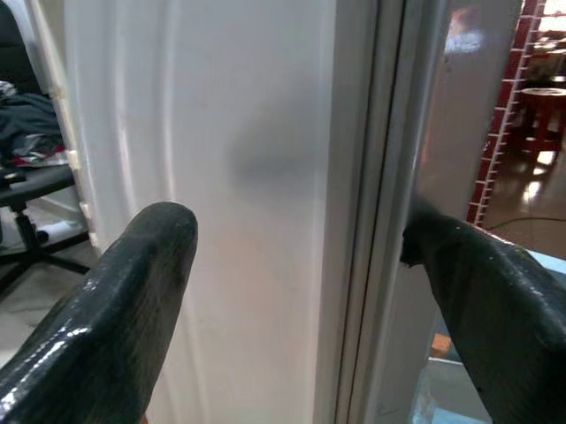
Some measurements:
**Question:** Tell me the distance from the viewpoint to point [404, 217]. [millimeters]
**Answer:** Around 100 mm.

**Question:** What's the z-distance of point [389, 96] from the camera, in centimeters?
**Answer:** Point [389, 96] sits about 9.2 cm away.

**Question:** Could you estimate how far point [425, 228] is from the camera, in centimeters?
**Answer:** It's about 9.1 cm away.

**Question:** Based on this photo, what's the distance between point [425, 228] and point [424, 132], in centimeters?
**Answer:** About 3.2 cm apart.

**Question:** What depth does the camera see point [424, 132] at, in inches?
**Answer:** It's 4.2 in away.

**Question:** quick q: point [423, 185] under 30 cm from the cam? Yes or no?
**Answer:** yes

